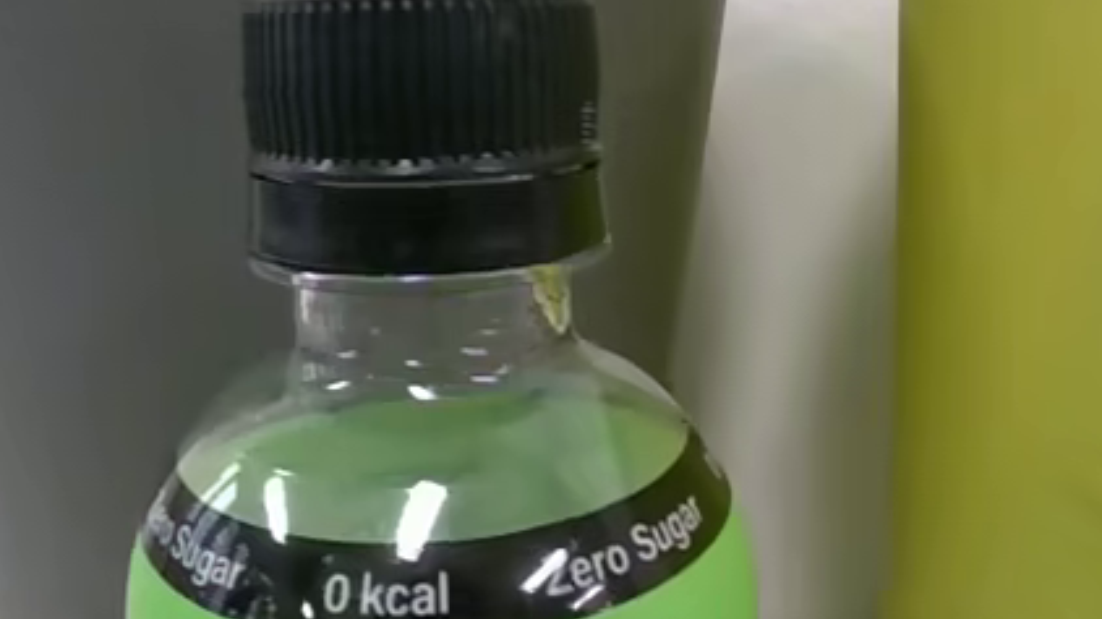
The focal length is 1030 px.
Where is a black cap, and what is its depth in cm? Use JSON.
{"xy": [426, 129], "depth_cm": 7.6}
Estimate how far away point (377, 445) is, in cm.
8.4
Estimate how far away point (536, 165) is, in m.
0.080
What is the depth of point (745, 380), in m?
0.312
